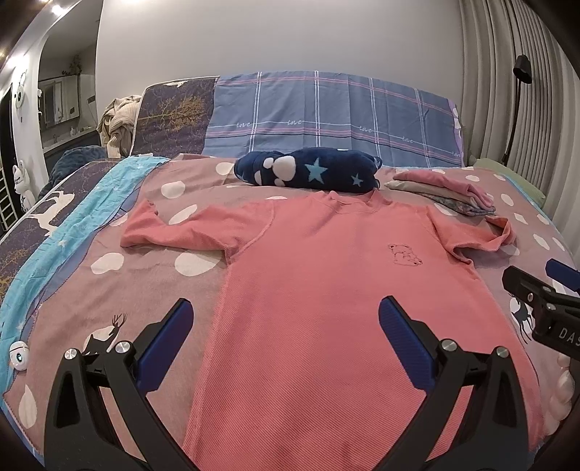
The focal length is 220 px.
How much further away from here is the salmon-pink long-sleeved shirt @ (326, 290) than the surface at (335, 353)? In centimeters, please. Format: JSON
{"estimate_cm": 6.6}
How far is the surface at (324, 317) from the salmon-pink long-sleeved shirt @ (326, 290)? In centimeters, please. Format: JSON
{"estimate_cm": 3.9}
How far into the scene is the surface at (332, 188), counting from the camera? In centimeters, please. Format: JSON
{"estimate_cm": 48.6}
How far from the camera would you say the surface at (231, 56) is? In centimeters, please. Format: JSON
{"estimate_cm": 95.1}
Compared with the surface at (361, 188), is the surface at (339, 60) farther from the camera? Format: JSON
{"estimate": true}
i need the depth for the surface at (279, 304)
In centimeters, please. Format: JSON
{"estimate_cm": 23.4}
